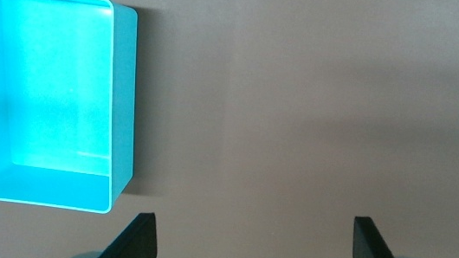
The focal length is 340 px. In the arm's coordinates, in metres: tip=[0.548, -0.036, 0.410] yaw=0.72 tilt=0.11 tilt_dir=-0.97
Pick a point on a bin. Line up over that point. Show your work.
Bin: at (118, 105)
Spot straight below the gripper: (273, 98)
Error right in the picture ≈ -0.231 m
Error up in the picture ≈ 0.005 m, after correcting for the viewing angle (in raw pixels, the point is below the landing spot)
Picture right, in the arm's axes = (cos(yaw), sin(yaw)) = (cos(0.72), sin(0.72)) = (0.752, 0.659)
Picture up, in the arm's axes = (-sin(yaw), cos(yaw)) = (-0.659, 0.752)
Move = error right · picture right + error up · picture up = -0.231 · (0.752, 0.659) + 0.005 · (-0.659, 0.752) = (-0.177, -0.148) m
Target = tip + move = (0.548, -0.036) + (-0.177, -0.148) = (0.371, -0.184) m
Length of the move = √((-0.177)² + (-0.148)²) = 0.231 m
Lined up before moving (within 0.02 m)? 0.231 ≥ 0.02, so no
